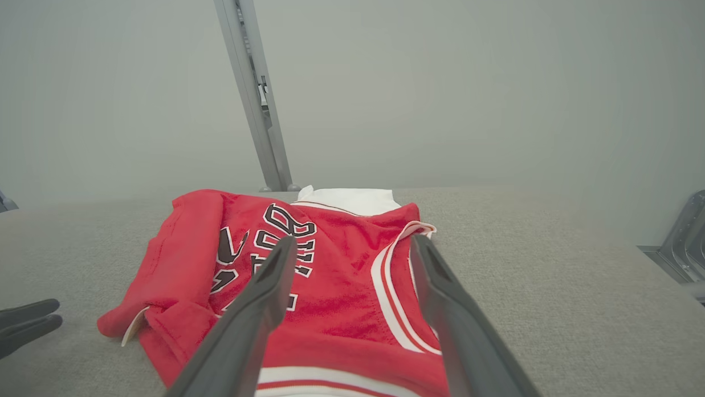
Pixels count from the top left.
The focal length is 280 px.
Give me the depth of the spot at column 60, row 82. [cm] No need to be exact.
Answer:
65 centimetres.
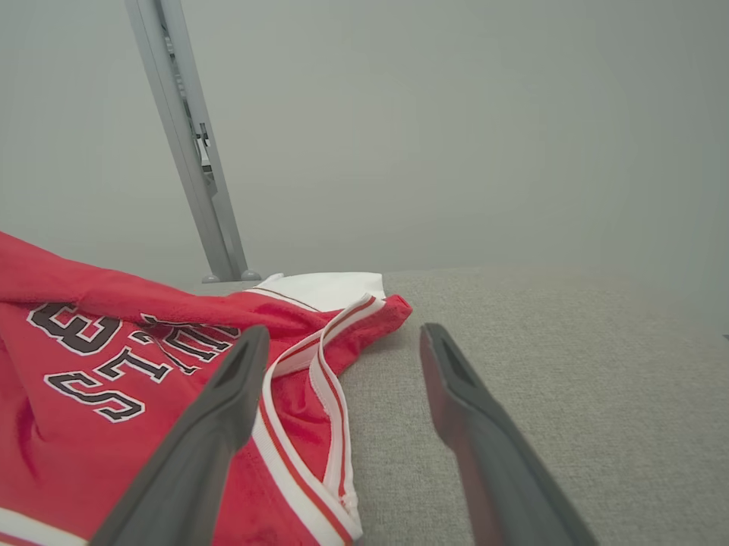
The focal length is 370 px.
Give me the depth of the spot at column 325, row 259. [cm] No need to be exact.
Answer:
68 centimetres.
